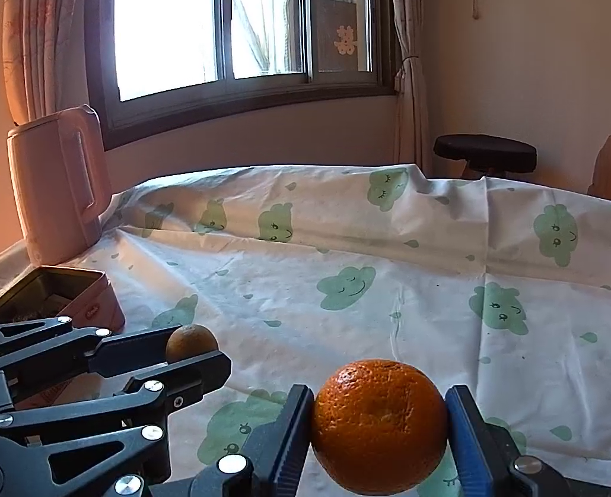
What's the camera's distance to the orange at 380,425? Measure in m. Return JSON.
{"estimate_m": 0.091}
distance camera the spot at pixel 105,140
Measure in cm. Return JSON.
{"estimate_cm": 109.1}
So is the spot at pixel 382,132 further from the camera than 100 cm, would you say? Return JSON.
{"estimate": true}
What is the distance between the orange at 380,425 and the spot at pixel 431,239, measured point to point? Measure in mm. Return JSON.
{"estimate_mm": 252}
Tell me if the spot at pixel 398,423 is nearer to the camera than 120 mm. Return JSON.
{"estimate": true}
